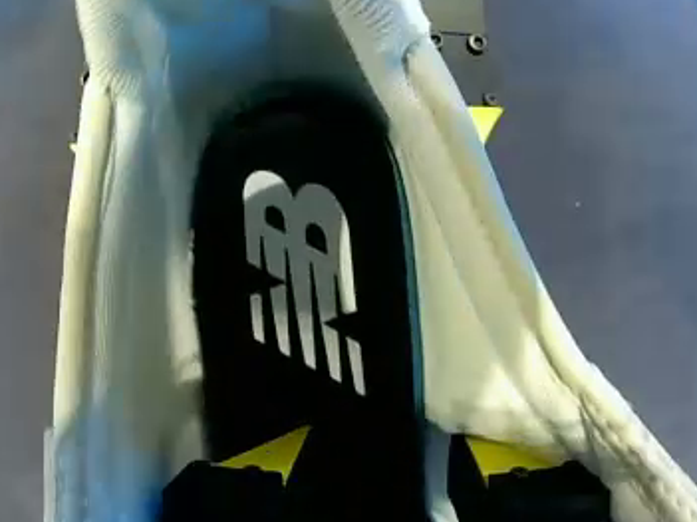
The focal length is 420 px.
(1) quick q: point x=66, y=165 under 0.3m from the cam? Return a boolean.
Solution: true
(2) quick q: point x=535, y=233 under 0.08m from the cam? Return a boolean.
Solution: false
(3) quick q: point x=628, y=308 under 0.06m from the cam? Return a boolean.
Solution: false
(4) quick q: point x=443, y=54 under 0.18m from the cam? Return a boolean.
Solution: true
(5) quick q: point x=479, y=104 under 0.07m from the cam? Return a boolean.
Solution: false
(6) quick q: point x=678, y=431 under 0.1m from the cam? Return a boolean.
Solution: false
